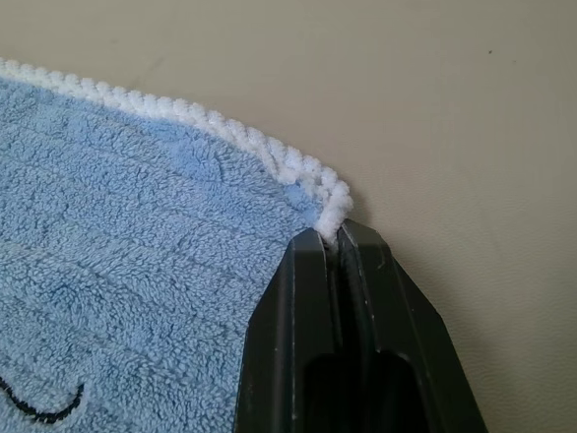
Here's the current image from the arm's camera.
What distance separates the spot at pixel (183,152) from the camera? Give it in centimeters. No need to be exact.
11 cm

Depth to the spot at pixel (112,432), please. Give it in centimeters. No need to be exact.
8 cm

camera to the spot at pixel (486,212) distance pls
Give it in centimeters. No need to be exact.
10 cm

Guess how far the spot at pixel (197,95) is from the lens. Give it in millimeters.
132 mm

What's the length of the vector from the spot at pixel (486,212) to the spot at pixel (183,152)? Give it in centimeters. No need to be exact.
9 cm

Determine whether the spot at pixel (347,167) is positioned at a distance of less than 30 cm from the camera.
Yes

